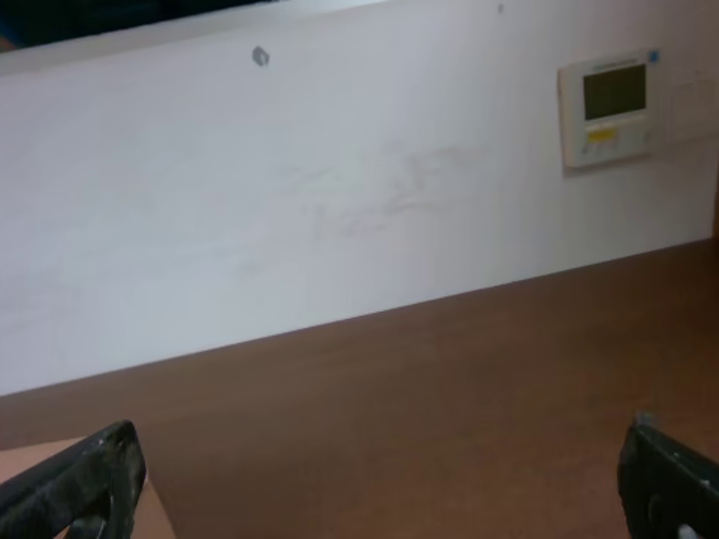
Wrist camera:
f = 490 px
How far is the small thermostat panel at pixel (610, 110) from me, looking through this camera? Looks like 60 cm.
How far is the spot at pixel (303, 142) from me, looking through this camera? Looks like 59 cm.
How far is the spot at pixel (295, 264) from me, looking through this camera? Looks like 63 cm.
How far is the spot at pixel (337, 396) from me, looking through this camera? Looks like 49 cm.
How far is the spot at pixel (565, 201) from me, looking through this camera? Looks like 64 cm.
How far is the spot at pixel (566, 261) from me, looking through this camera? Looks like 67 cm.
